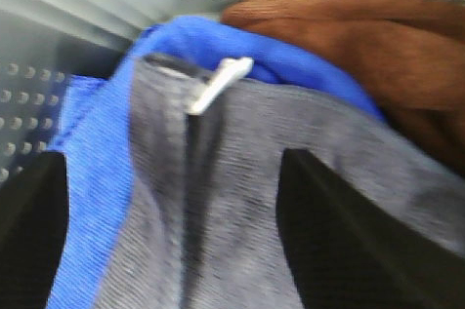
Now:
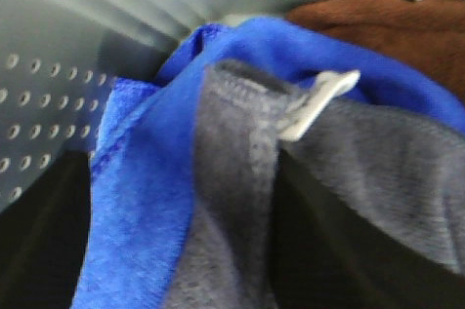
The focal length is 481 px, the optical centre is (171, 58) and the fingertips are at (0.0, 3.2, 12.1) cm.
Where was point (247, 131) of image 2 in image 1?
[162, 109]
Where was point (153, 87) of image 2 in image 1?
[102, 81]
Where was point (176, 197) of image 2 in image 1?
[118, 171]
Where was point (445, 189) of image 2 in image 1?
[336, 151]
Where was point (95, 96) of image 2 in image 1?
[52, 91]
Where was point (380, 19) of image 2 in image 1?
[293, 13]
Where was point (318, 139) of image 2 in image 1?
[231, 115]
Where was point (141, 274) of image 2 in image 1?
[91, 237]
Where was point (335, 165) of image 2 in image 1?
[245, 135]
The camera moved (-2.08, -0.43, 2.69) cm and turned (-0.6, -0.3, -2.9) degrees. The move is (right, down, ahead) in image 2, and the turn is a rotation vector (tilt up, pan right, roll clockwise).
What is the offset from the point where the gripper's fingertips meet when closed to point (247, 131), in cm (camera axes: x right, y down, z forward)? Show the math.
Match in image 1: (162, 109)
Lens distortion: small
With the camera's turn undone = (162, 109) rotated by (0.6, 0.3, 2.9) degrees = (162, 103)
Disparity in x = 162 - 247 = -85 px
Pixels from centre = 162 - 171 = -9 px
Depth = (focal length * move right - pixels from centre * move ahead) / disparity = (481 * (-2.08) - (-9) * 2.69) / (-85) = (-1000.48 - (-24.21)) / (-85) = -976.27 / (-85) = 11.5 cm
Right of the camera = (x - centre x) * depth / focal length = (247 - 171) * 11.5 / 481 = 1.8 cm
Down from the camera = (y - centre y) * depth / focal length = (131 - 58) * 11.5 / 481 = 1.7 cm
Offset = (right, down, depth) - fingertips = (1.8, 1.7, 11.5) - (0.0, 3.2, 12.1) = (1.8, -1.5, -0.6) cm
If I closed now, would that point be between the fingertips? maybe
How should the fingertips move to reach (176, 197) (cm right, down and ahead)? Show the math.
Match in image 1: (118, 171)
Lens distortion: small
With the camera's turn undone = (118, 171) rotated by (0.6, 0.3, 2.9) degrees = (115, 163)
Disparity in x = 115 - 176 = -61 px
Pixels from centre = 115 - 171 = -56 px
Depth = (focal length * move right - pixels from centre * move ahead) / disparity = (481 * (-2.08) - (-56) * 2.69) / (-61) = (-1000.48 - (-150.64)) / (-61) = -849.84 / (-61) = 13.9 cm
Right of the camera = (x - centre x) * depth / focal length = (176 - 171) * 13.9 / 481 = 0.1 cm
Down from the camera = (y - centre y) * depth / focal length = (197 - 58) * 13.9 / 481 = 4.0 cm
Offset = (right, down, depth) - fingertips = (0.1, 4.0, 13.9) - (0.0, 3.2, 12.1) = (0.1, 0.8, 1.8) cm
If I closed now, would that point be between the fingertips? maybe
